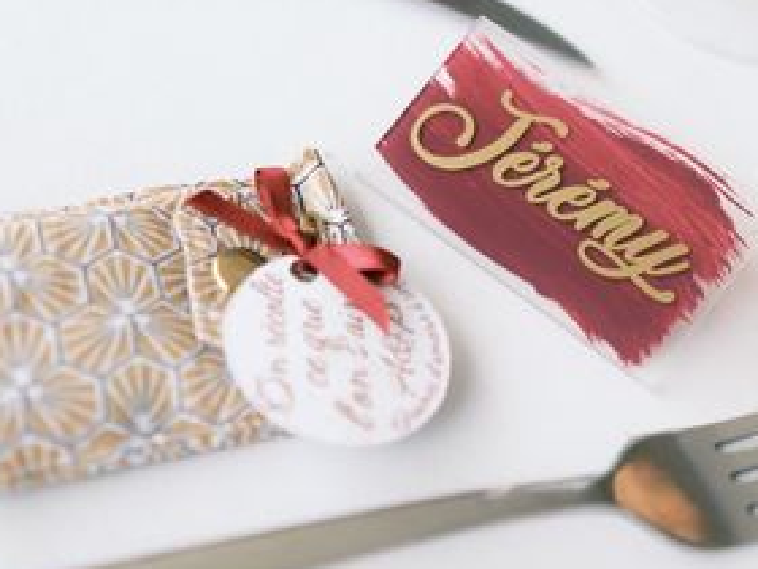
So how far away from us is the red painted place card near 567,196 in this picture?
Options: 24 cm | 38 cm | 9 cm | 15 cm
38 cm

What's the z-distance of the dinner fork from the camera?
Options: 17 cm | 35 cm
35 cm

Work out which of the surface at 47,508 and the surface at 618,79 is closer to the camera.
Options: the surface at 618,79 | the surface at 47,508
the surface at 47,508

Report the depth value at the gold patterned favor pouch.
Options: 73 cm | 7 cm | 15 cm | 34 cm
34 cm

What's the camera's distance to the surface at 196,112?
Options: 20 cm | 39 cm
39 cm

Estimate the distance from the camera to the surface at 621,14.
Options: 64 cm | 43 cm | 29 cm
43 cm

